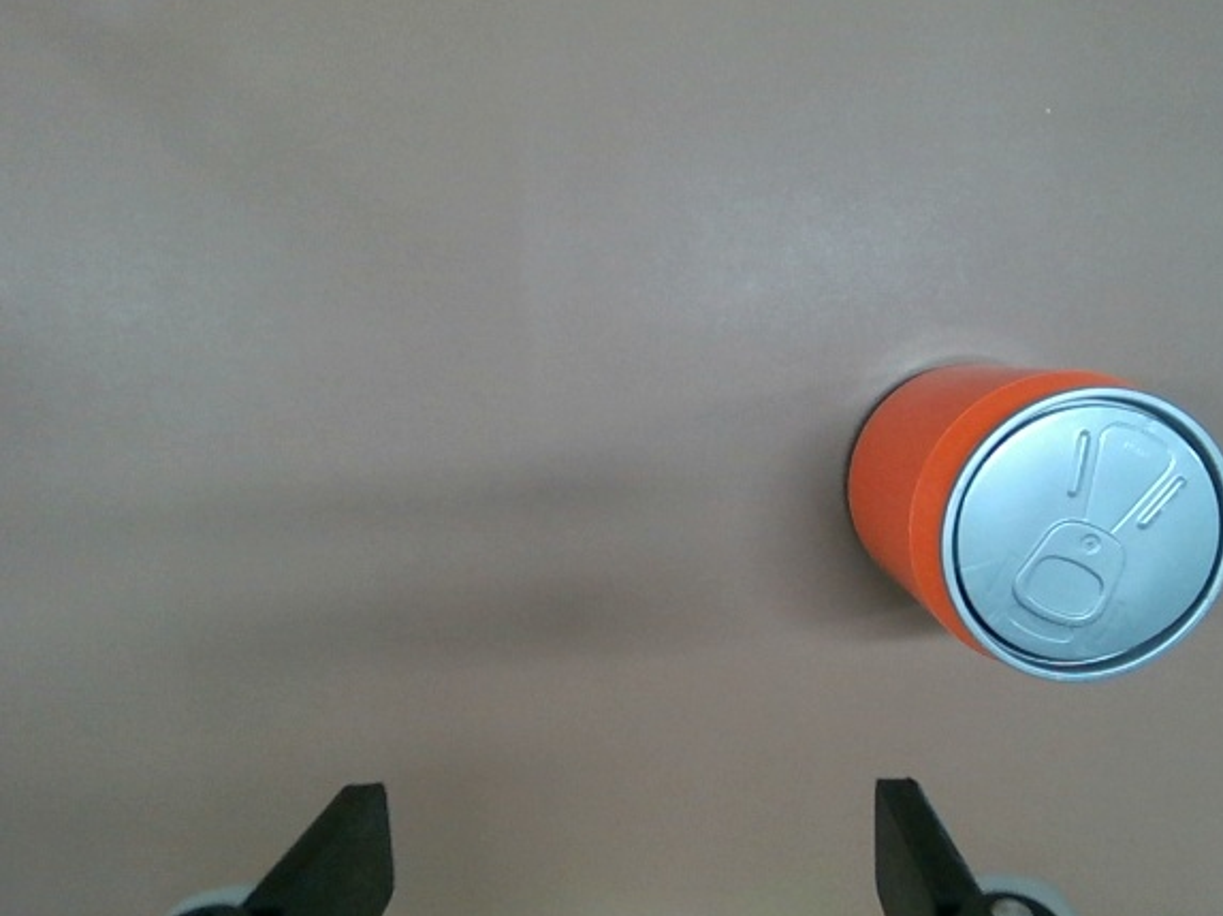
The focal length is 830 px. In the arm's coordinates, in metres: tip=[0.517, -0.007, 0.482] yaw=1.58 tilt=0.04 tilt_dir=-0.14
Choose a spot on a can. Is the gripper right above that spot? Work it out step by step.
Can: at (1046, 545)
Going straight down, the gripper lands at: (672, 470)
Error right in the picture ≈ 0.209 m
Error up in the picture ≈ -0.017 m
Picture right, in the arm's axes = (cos(yaw), sin(yaw)) = (cos(1.58), sin(1.58)) = (-0.009, 1.000)
Picture up, in the arm's axes = (-sin(yaw), cos(yaw)) = (-1.000, -0.009)
Move = error right × picture right + error up × picture up = 0.209 × (-0.009, 1.000) + (-0.017) × (-1.000, -0.009) = (0.015, 0.209) m
Goal = tip + move = (0.517, -0.007) + (0.015, 0.209) = (0.532, 0.202) m
Distance to move = √(0.015² + 0.209²) = 0.210 m
Lined up (within 0.02 m)? 0.210 ≥ 0.02, so no
